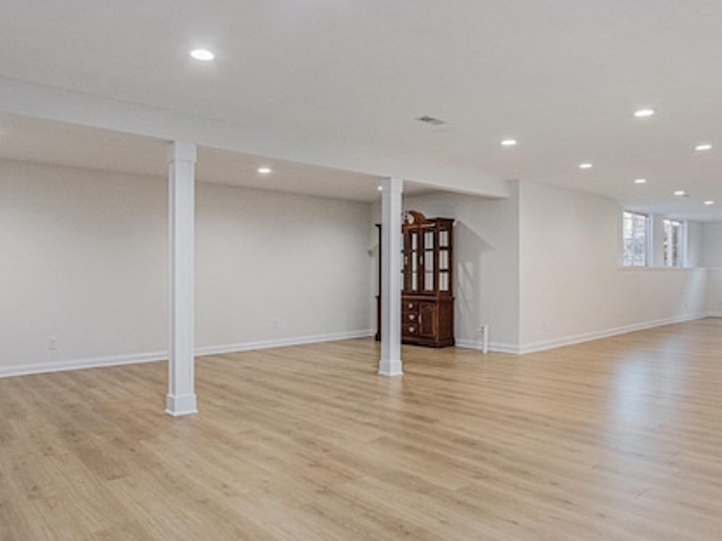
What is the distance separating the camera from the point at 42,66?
12.1ft

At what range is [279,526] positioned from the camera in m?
2.59

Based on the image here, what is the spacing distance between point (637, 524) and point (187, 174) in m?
4.19

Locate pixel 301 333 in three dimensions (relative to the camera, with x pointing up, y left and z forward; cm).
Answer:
(-107, 100, 910)

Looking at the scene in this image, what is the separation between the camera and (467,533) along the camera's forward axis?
2.48 metres

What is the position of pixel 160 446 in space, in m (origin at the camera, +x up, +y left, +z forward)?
(-1.25, 1.41, 3.79)

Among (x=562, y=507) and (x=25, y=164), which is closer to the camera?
(x=562, y=507)

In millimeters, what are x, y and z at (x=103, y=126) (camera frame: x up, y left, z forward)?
(1149, 2051, 4336)

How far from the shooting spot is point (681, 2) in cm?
271

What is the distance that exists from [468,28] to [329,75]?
1143 millimetres

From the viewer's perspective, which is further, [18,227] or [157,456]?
[18,227]

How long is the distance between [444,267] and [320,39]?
240 inches

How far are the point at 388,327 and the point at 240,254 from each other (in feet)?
9.94

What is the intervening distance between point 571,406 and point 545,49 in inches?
122

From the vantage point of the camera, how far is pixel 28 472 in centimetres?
331

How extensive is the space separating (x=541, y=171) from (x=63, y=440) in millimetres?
6383

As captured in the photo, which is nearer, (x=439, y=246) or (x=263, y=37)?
(x=263, y=37)

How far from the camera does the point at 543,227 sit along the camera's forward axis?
333 inches

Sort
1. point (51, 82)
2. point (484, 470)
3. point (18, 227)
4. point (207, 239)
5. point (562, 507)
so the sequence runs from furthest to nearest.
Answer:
point (207, 239), point (18, 227), point (51, 82), point (484, 470), point (562, 507)

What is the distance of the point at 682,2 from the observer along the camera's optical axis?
8.90ft

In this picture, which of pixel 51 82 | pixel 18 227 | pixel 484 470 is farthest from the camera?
pixel 18 227

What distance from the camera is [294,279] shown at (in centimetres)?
899

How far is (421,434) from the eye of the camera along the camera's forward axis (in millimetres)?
4023
